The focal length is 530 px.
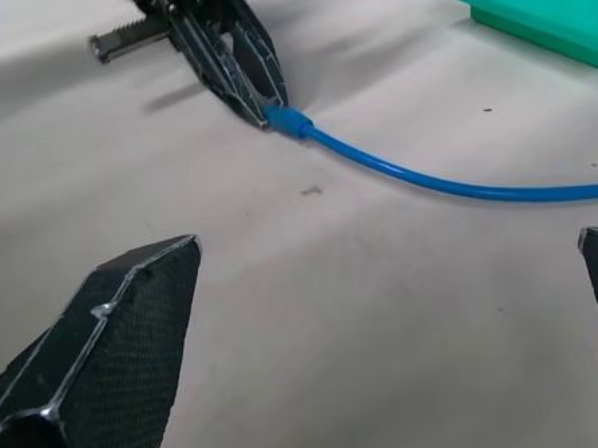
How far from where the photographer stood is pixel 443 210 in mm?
174

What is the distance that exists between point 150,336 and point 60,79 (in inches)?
11.45

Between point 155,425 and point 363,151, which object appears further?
point 363,151

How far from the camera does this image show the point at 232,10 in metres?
0.259

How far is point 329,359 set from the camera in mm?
142

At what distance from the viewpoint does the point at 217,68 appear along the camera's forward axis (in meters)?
0.245

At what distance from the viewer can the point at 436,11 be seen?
28.6 cm

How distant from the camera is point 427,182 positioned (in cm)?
18.3

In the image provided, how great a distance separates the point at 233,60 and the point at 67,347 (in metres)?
0.204

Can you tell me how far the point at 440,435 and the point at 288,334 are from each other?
0.167 ft

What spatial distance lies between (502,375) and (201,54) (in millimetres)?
195

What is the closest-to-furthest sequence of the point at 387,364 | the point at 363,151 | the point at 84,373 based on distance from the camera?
the point at 84,373, the point at 387,364, the point at 363,151

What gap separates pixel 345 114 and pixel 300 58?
65 mm

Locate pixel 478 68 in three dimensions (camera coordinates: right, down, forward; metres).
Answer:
(0.082, -0.071, 0.233)

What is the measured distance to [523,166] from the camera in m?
0.181

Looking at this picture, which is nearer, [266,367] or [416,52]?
[266,367]

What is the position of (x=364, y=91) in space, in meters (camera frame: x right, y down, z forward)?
(0.030, -0.061, 0.239)

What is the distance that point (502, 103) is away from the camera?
210 millimetres

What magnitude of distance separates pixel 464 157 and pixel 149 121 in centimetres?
15.3

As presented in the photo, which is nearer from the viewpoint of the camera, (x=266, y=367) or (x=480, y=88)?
(x=266, y=367)

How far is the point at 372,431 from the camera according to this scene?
0.404 ft

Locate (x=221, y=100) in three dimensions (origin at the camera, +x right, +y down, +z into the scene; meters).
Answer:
(-0.038, -0.061, 0.260)

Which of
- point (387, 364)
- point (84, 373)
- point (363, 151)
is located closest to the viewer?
point (84, 373)
